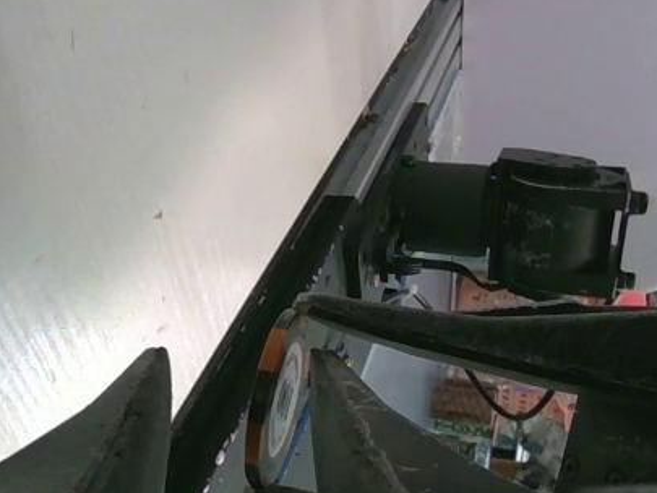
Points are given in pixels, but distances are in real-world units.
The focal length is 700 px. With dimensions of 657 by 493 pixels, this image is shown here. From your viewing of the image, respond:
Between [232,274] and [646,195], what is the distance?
0.857 ft

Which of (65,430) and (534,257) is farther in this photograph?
(534,257)

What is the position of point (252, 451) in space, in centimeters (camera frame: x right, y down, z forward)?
(-1.6, 4.2, 14.0)

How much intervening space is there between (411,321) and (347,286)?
27.3 centimetres

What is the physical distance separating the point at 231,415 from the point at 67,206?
0.135m

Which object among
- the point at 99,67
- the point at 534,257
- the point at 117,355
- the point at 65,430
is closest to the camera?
the point at 65,430

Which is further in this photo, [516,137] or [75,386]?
[516,137]

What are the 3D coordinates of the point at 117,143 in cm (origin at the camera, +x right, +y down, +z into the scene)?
(-6.0, -2.9, 19.4)

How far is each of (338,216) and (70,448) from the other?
12.08 inches

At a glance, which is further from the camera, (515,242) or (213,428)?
(515,242)

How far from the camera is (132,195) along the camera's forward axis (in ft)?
0.668

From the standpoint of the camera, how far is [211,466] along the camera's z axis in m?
0.270

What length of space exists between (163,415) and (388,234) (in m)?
0.347

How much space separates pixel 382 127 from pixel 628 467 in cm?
33.5

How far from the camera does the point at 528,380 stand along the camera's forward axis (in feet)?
0.452

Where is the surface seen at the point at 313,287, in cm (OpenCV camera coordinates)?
(-0.8, 2.1, 35.0)

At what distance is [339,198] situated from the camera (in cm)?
39.8

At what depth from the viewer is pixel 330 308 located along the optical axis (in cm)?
14.8

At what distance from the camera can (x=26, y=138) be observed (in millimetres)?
158

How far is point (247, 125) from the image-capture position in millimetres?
277

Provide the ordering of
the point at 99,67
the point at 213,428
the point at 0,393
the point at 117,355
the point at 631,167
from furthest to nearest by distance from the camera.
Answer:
the point at 631,167, the point at 213,428, the point at 117,355, the point at 99,67, the point at 0,393

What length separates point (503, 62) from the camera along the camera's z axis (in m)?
0.750

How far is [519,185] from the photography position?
1.411 feet
